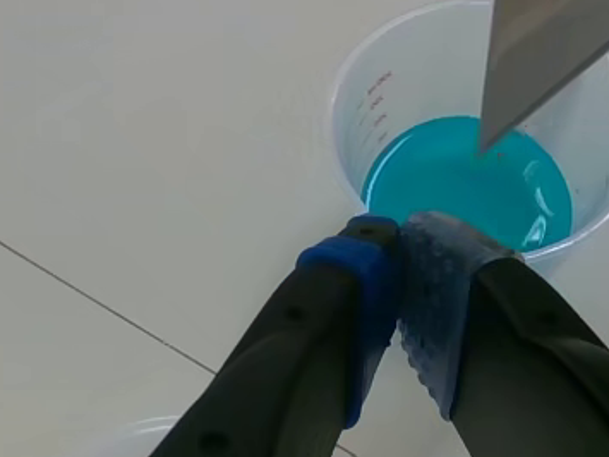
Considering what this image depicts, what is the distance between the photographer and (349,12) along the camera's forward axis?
13.14 inches

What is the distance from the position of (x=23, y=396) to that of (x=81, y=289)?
48 millimetres

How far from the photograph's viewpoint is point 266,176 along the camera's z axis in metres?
0.304

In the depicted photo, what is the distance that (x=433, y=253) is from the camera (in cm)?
10.7

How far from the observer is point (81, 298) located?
29.4 centimetres

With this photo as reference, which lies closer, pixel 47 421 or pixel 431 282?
pixel 431 282

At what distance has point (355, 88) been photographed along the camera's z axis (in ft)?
0.746

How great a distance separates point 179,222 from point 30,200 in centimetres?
7.3

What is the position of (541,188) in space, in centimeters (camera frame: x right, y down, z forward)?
(9.3, -1.6, 25.9)

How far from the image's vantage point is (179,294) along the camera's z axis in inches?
11.35

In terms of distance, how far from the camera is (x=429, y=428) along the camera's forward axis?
0.824 ft

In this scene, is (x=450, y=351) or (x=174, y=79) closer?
(x=450, y=351)

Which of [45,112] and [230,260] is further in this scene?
[45,112]

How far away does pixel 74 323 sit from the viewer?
11.42 inches

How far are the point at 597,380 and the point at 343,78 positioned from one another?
6.29 inches

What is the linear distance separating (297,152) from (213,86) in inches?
2.24

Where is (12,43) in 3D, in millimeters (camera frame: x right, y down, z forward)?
(-151, -96, 355)

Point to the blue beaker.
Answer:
(486, 167)
